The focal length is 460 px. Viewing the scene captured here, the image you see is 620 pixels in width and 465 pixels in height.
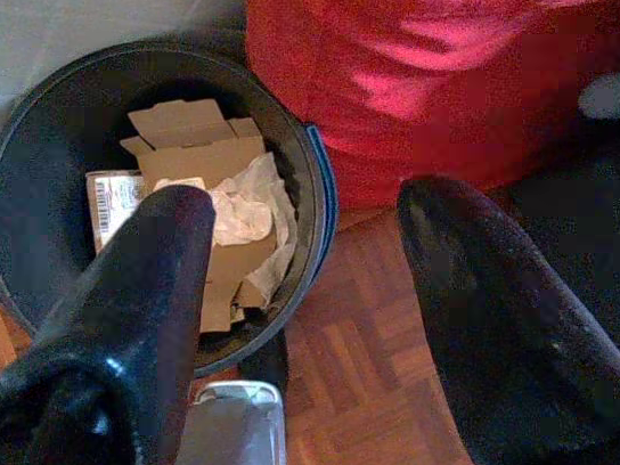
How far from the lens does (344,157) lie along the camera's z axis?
44.5cm

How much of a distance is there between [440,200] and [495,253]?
0.019 m

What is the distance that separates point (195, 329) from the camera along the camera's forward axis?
0.271 ft

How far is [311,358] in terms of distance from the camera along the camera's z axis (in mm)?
659

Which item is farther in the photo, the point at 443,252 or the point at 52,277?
the point at 52,277

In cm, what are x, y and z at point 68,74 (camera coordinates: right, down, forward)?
(-20.6, -13.5, 38.7)

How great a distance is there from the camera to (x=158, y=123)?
493 mm

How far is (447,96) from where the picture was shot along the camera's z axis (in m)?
0.353

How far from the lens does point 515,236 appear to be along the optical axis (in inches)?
2.78

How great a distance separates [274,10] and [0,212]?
29.9cm

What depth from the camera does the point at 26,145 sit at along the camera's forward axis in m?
0.408

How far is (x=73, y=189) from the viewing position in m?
0.497

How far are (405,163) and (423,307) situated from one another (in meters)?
0.403

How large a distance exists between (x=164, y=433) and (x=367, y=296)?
0.610 metres

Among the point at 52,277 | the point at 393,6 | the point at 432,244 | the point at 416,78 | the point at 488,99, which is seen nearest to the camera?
the point at 432,244

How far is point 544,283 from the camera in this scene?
0.063m

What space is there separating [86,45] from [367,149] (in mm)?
255

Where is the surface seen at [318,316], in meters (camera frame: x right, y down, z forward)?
(0.012, 0.120, 0.662)

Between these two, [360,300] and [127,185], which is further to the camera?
[360,300]

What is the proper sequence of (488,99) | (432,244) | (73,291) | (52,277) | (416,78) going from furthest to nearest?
(52,277) > (488,99) > (416,78) > (432,244) > (73,291)

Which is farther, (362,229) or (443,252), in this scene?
(362,229)

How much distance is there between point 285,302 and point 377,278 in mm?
307

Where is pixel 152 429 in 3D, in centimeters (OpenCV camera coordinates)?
(-2.1, 2.6, 6.1)
